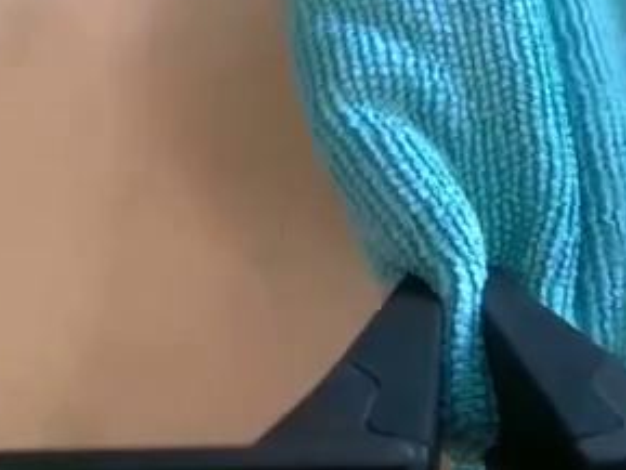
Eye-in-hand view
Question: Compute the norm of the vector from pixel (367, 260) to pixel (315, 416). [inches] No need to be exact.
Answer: Approximately 2 in.

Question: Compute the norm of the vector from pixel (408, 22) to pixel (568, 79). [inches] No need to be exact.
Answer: Approximately 1 in.

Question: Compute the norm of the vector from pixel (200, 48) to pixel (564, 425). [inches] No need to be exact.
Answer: Approximately 4 in.

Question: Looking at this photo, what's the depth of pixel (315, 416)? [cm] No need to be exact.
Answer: Approximately 6 cm.

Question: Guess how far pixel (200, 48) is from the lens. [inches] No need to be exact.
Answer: Approximately 5 in.

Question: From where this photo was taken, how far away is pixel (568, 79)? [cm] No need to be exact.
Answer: Approximately 11 cm.

